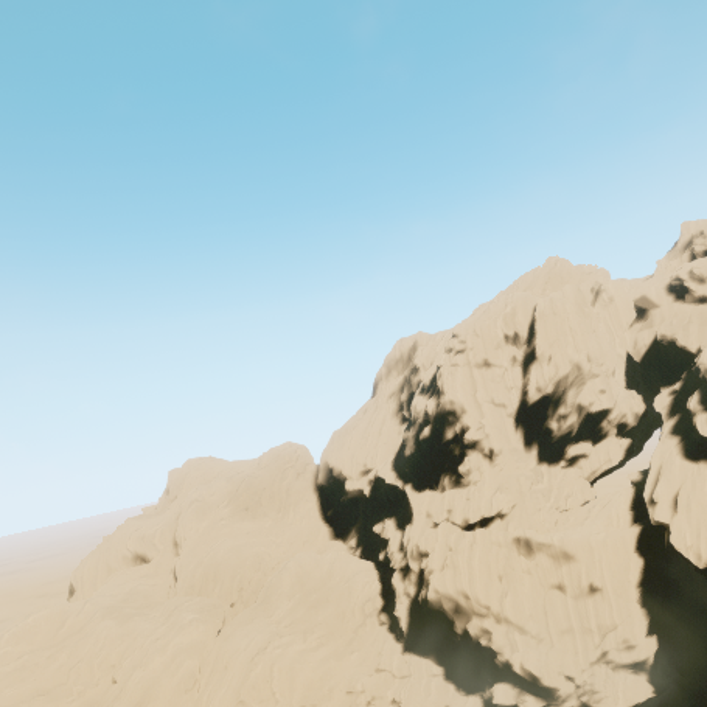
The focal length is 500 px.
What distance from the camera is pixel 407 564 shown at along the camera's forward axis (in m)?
52.0

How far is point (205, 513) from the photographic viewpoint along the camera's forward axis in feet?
230

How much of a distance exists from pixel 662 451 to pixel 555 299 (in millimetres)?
17347

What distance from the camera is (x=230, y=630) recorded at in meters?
52.9

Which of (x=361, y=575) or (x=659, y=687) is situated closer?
(x=659, y=687)

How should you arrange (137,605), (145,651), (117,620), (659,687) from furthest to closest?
1. (137,605)
2. (117,620)
3. (145,651)
4. (659,687)

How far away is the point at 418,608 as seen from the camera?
1992 inches

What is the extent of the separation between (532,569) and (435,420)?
16041mm

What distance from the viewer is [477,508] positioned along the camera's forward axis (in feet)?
160

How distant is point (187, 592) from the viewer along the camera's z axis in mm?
60273

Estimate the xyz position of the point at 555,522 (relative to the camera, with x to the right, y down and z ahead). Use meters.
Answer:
(19.79, 16.69, 50.24)

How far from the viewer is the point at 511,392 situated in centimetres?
5177

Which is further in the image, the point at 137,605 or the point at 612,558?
the point at 137,605

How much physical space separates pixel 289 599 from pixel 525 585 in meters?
26.7

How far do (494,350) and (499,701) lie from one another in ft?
101

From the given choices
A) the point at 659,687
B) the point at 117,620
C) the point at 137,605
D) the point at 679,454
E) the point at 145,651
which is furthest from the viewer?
the point at 137,605

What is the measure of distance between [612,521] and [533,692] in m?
16.0

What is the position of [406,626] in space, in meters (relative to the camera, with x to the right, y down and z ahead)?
(5.16, 27.25, 50.64)

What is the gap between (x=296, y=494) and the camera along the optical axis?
74.2 metres

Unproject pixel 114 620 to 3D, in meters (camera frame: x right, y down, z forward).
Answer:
(-25.63, 28.55, 53.16)

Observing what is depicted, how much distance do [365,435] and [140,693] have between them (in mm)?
37804

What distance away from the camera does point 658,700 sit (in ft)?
135
